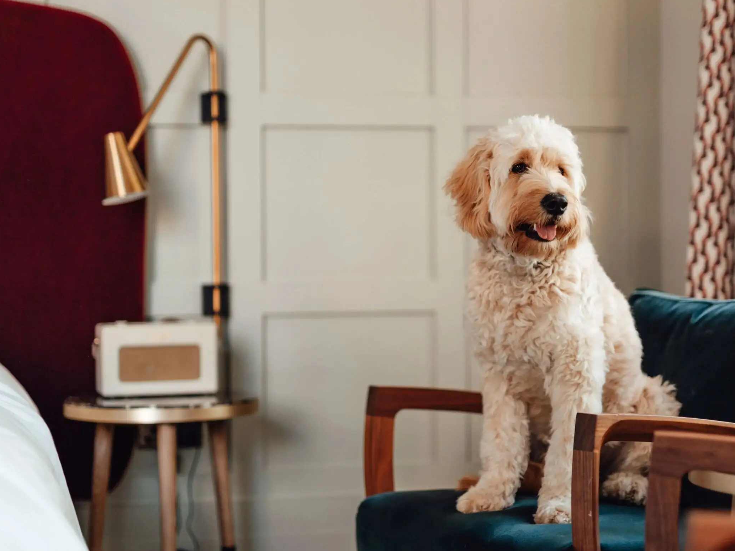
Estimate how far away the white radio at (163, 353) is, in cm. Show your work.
Edge pixels: (92, 354), (219, 349)
Actual size ≈ 35.8 cm
Apparent size = √((219 − 92)² + (354 − 349)²) = 127 px
Focal length ≈ 910 px
Depth = focal length × actual size / apparent size = 910 × 35.8 / 127 = 256.5 cm
